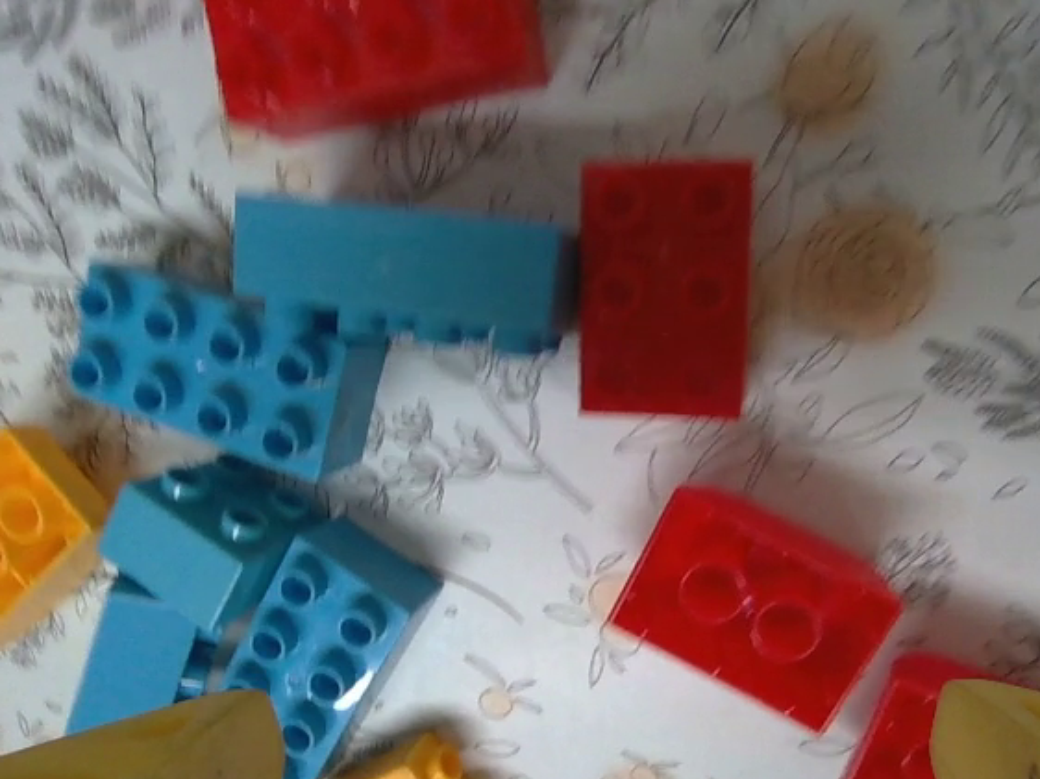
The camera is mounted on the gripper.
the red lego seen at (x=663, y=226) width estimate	1.2 inches
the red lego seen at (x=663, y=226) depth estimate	5.2 inches
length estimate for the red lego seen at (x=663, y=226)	1.8 inches
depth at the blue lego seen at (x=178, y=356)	6.1 inches
